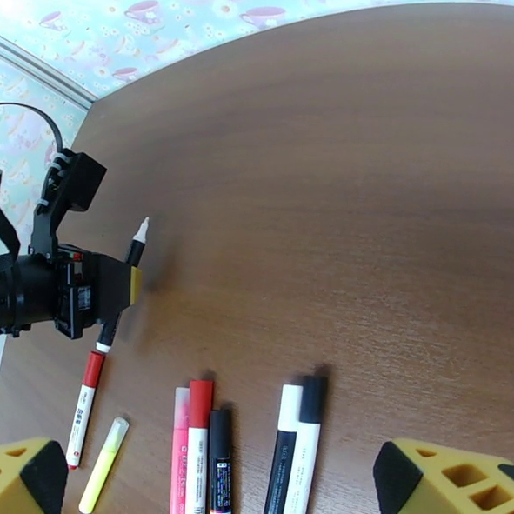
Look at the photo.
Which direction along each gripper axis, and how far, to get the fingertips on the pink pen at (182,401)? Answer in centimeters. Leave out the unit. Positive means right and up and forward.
[-4.2, -13.6, 14.9]
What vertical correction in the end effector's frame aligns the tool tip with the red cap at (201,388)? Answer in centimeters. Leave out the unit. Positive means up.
-12.0
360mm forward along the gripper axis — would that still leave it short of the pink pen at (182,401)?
no
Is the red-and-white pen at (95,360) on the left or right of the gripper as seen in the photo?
left
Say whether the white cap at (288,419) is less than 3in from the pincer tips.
no
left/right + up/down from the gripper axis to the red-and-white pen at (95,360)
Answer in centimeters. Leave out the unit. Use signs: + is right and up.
[-14.8, -16.5]
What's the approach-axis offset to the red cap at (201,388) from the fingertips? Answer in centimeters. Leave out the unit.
14.9
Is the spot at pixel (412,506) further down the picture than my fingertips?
yes
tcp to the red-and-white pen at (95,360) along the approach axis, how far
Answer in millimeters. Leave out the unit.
229
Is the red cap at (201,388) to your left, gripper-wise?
yes
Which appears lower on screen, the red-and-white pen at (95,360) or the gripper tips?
the gripper tips
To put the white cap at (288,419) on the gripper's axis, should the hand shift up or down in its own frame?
down
